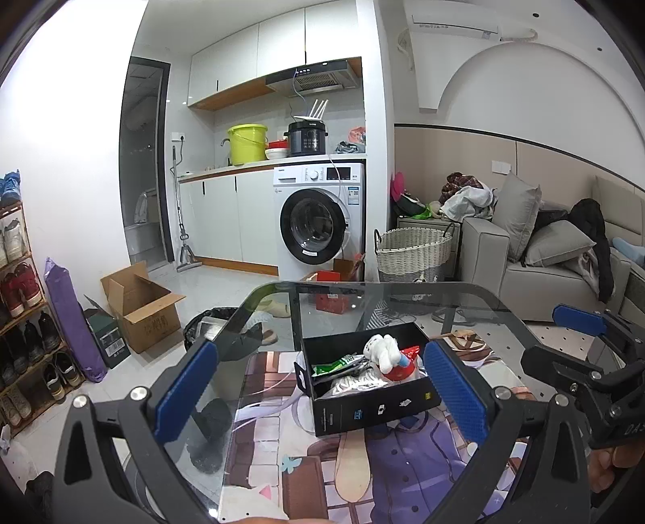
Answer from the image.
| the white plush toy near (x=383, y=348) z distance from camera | 27 centimetres. |
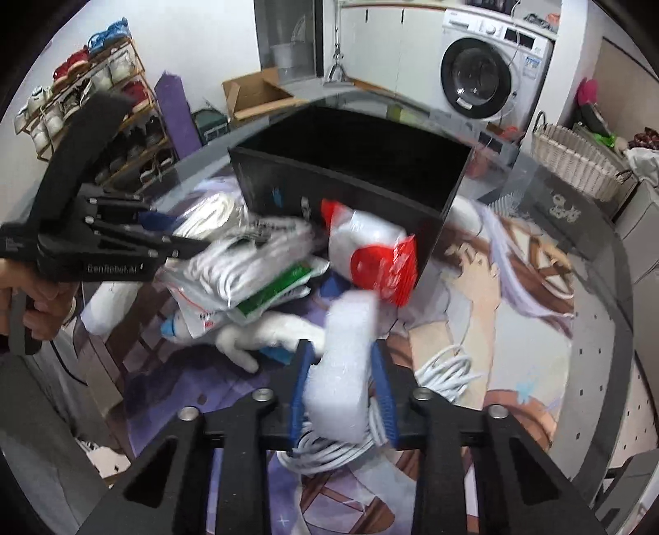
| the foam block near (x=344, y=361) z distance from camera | 11 centimetres. |
